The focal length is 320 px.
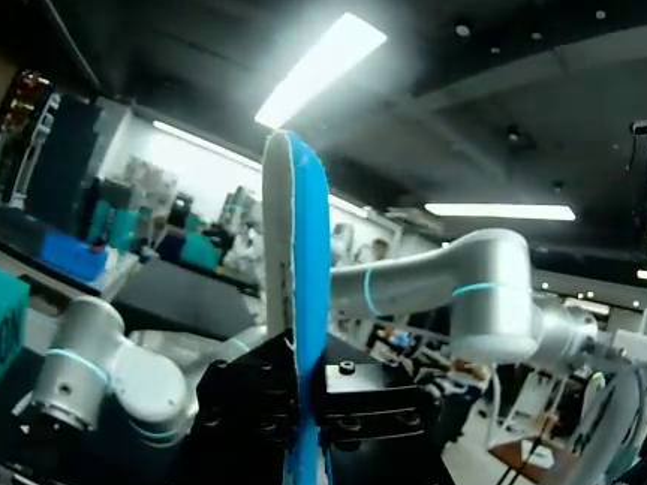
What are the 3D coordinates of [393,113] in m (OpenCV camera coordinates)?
(0.692, -1.247, 2.852)

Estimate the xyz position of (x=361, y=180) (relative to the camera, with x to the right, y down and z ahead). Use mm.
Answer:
(582, -931, 4700)

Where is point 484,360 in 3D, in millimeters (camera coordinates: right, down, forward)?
(231, 170, 390)

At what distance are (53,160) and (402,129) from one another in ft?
10.961

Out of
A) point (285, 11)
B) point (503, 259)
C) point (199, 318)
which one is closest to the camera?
point (503, 259)

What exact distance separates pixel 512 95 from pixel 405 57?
3.091ft

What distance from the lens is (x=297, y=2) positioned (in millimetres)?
1903

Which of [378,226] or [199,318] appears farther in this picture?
[378,226]

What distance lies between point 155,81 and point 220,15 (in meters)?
2.034

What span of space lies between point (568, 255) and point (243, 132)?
554.4cm

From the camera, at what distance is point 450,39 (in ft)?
5.947

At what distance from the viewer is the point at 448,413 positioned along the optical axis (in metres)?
1.945

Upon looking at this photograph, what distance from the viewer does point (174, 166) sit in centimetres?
418.0

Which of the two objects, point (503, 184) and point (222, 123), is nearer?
point (503, 184)

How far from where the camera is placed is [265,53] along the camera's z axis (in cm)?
261.1

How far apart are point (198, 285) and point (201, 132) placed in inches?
114.62

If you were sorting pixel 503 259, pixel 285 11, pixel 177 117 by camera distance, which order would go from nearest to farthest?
pixel 503 259 < pixel 285 11 < pixel 177 117

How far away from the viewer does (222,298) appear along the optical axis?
6.542 ft

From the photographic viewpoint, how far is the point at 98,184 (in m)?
2.135

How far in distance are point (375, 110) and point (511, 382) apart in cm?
336.0

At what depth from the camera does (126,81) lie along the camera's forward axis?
11.875ft

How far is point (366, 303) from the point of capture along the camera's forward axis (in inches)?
20.11

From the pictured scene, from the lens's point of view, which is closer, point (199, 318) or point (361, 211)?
point (199, 318)
